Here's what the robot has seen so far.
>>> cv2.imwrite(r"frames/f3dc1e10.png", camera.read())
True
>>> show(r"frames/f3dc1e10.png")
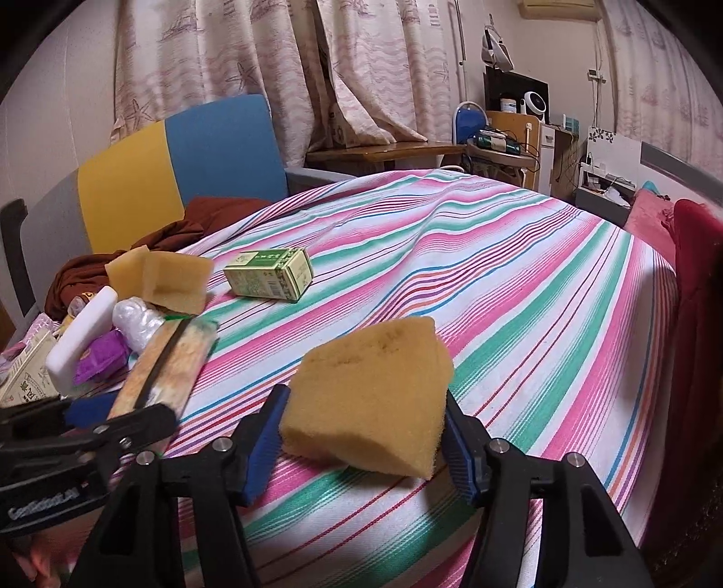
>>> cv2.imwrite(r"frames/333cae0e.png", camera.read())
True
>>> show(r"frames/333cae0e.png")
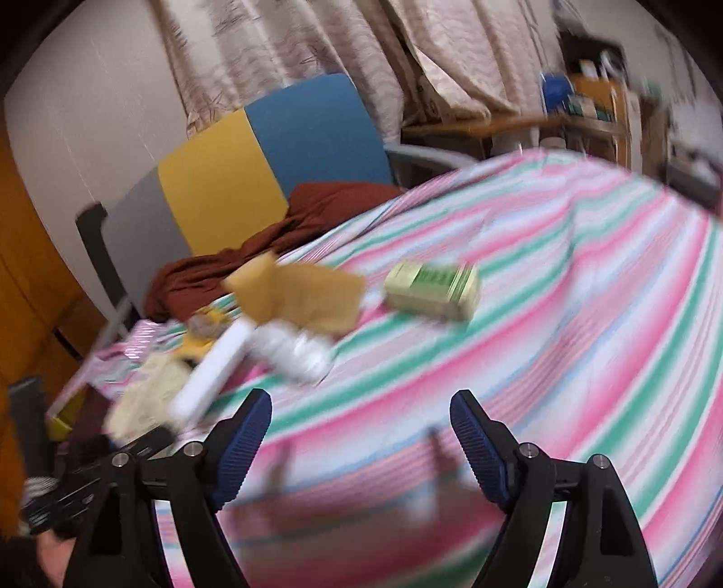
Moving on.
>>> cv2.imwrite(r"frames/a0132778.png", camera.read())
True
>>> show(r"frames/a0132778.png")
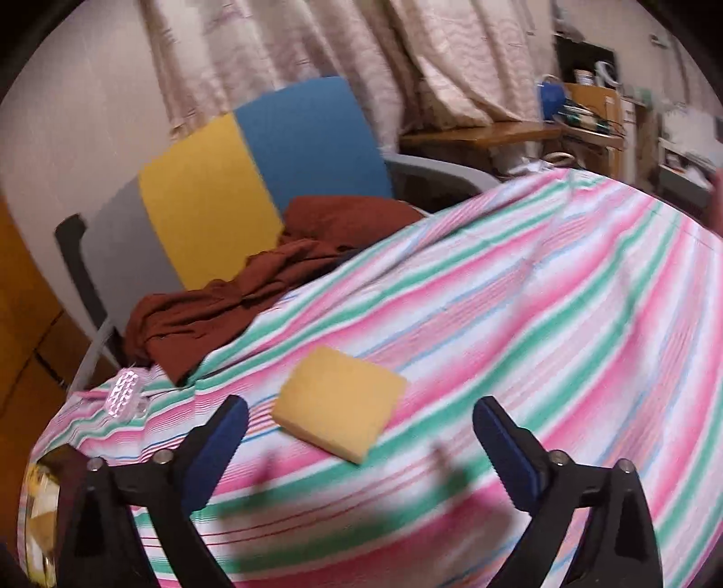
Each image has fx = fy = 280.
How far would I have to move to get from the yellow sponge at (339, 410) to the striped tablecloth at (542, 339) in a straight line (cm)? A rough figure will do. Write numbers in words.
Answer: Fifteen centimetres
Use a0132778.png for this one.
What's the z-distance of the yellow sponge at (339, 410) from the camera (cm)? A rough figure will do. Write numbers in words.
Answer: Seventeen centimetres
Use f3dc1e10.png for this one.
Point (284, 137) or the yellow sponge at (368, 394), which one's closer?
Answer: The yellow sponge at (368, 394)
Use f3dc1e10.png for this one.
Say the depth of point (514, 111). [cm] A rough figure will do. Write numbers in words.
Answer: One hundred thirty-eight centimetres
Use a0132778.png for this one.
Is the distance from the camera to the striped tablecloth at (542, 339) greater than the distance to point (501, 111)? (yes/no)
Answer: No
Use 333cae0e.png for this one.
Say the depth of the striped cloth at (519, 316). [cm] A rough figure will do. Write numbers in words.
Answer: Eighteen centimetres
